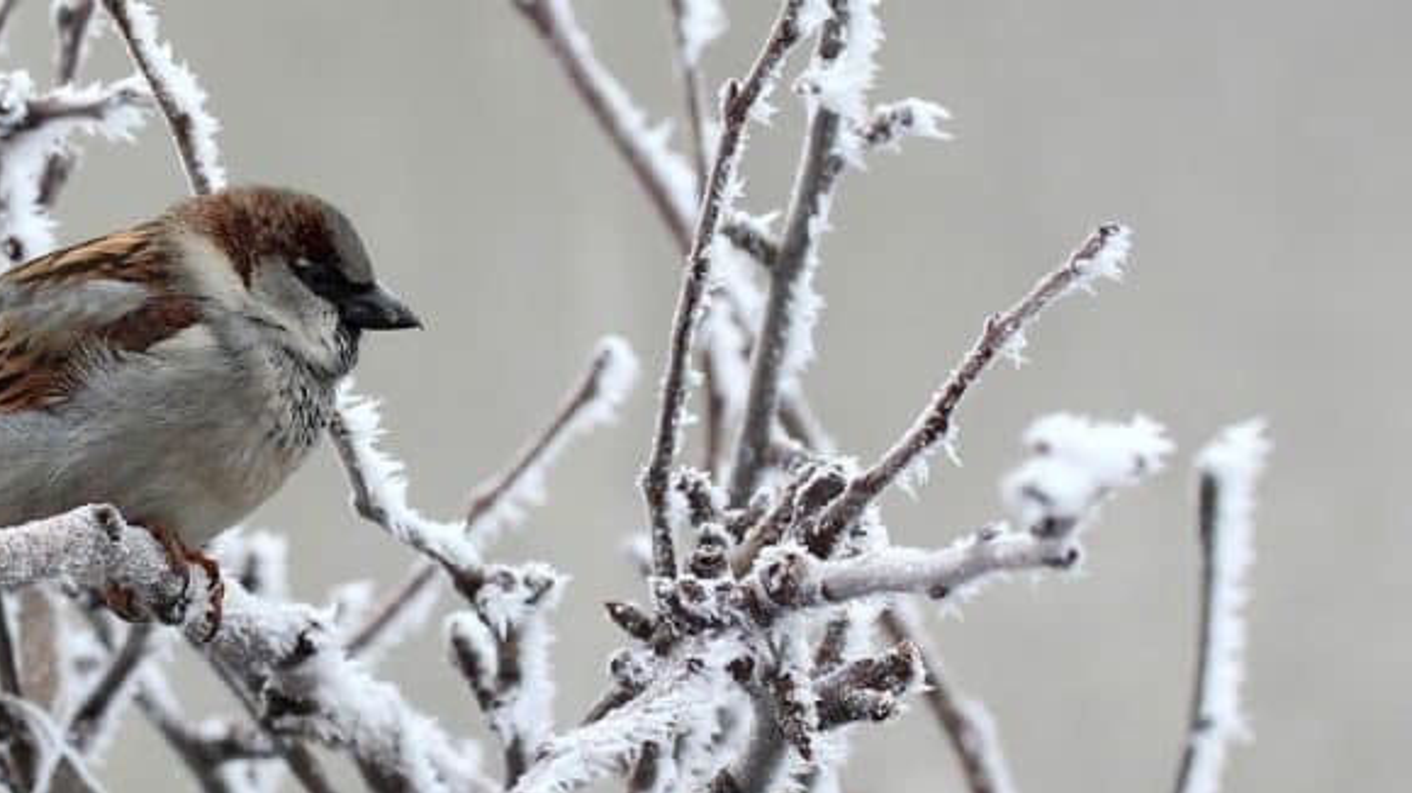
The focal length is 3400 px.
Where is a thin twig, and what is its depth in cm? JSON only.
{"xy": [699, 278], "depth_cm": 51.3}
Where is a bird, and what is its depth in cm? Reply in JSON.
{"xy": [120, 375], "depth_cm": 69.3}
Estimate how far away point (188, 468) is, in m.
0.69
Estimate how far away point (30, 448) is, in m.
0.69
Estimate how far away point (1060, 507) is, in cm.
38.3
